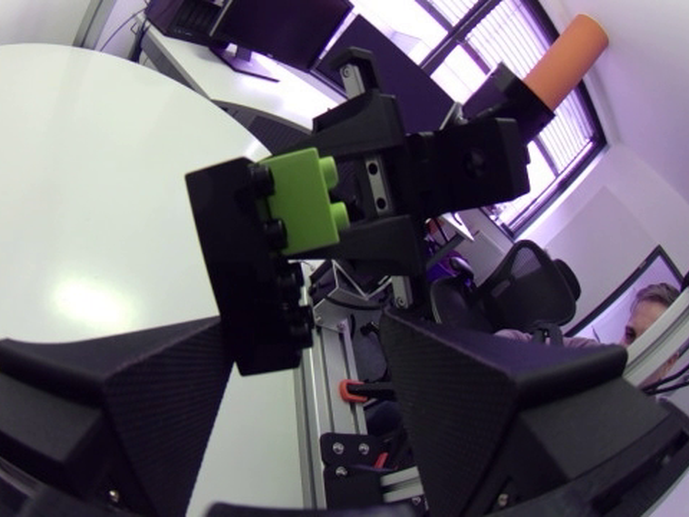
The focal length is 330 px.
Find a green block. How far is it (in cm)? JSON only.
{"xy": [315, 217], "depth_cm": 10.1}
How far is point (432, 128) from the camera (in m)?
1.772
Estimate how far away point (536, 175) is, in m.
2.804
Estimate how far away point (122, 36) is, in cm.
116.8
